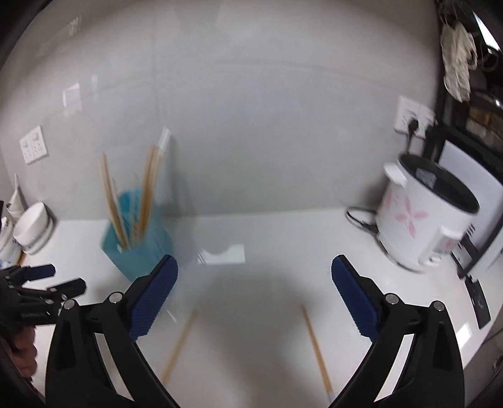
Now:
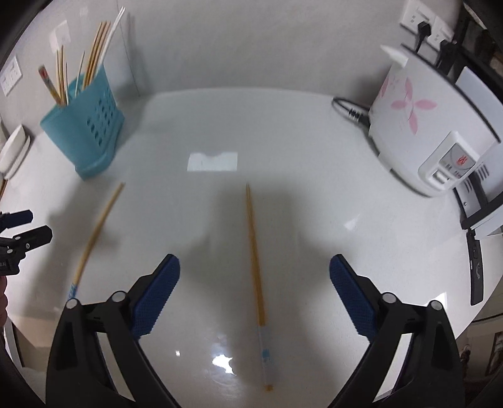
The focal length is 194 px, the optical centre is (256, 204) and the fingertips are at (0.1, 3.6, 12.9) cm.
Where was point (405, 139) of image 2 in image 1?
[407, 242]
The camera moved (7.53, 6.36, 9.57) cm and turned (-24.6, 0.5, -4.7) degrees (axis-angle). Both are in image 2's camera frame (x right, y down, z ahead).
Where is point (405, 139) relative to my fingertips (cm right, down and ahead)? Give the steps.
In image 1: (407, 242)
Lens distortion: too large to triangulate
Estimated depth ~ 20.9 cm
Right of the camera ~ 21.8 cm
Down from the camera ~ -9.4 cm
Offset = (right, down, depth) - fingertips = (21.8, -9.4, 20.9) - (0.1, 3.6, 12.9) = (21.7, -13.0, 8.0) cm
If I closed now, would that point be between the fingertips? no
